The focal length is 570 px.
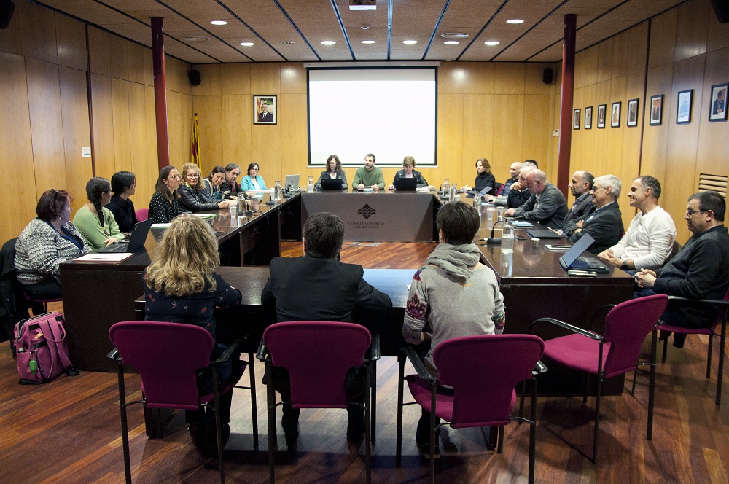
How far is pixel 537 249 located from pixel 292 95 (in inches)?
310

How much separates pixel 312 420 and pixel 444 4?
4881 millimetres

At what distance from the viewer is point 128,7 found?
6223 millimetres

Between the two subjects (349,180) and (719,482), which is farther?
(349,180)

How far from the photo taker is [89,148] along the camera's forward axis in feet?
24.0

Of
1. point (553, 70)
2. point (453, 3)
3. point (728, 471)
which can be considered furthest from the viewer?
point (553, 70)

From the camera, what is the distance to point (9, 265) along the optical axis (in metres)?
3.58

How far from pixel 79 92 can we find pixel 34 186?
1519mm

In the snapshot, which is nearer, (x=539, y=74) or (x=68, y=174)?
(x=68, y=174)

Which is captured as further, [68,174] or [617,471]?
[68,174]

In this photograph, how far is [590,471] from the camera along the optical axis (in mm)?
2479

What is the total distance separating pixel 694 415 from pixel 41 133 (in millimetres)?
6641

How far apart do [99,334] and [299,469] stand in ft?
5.52

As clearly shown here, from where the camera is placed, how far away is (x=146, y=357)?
217 centimetres

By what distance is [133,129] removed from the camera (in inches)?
336

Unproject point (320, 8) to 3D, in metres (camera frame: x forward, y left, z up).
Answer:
(6.26, 0.48, 2.57)

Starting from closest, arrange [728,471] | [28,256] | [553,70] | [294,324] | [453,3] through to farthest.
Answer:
[294,324] < [728,471] < [28,256] < [453,3] < [553,70]

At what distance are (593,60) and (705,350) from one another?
19.5ft

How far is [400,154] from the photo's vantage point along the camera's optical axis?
10.9 meters

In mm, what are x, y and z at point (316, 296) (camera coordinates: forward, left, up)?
(2311, 194, -220)

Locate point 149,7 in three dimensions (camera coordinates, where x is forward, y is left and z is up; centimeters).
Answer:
(620, 234, 255)

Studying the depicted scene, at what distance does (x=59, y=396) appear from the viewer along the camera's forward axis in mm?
3207

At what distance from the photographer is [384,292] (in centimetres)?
287
